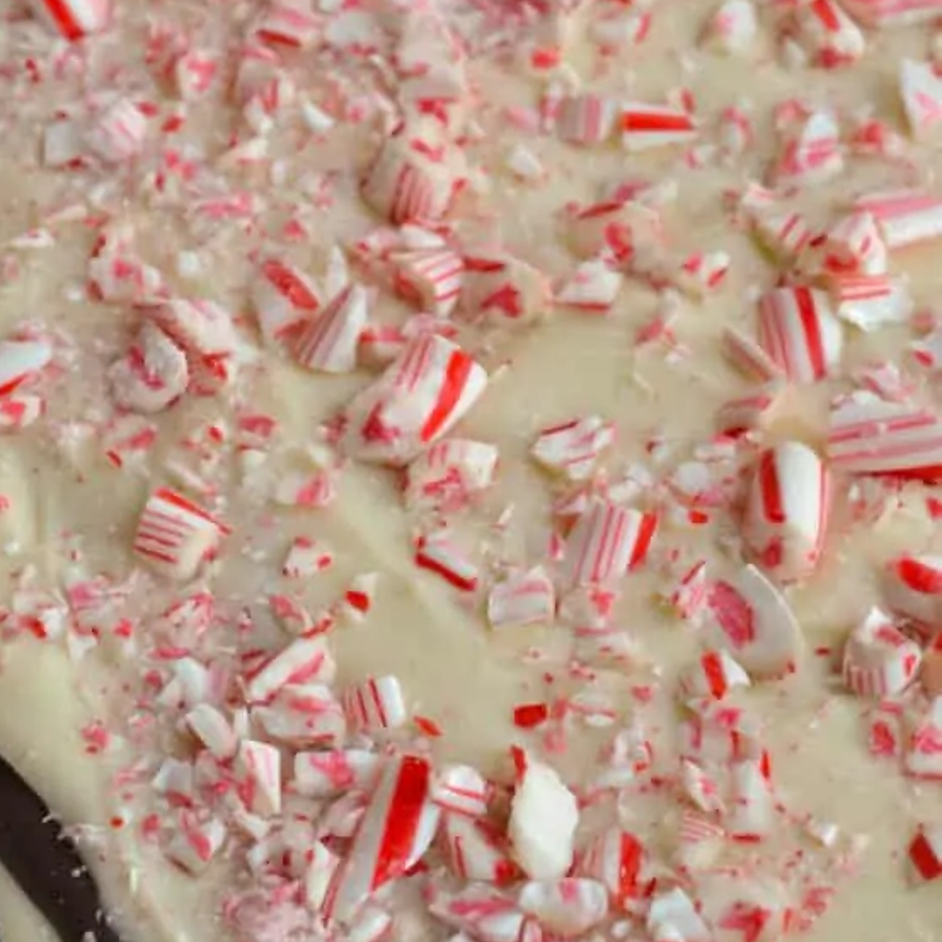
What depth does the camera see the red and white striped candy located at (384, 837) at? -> It's roughly 27.7 cm from the lens.
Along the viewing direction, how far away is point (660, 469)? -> Somewhere near 29.8 cm.
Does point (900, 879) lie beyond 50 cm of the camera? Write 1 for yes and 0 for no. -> 0
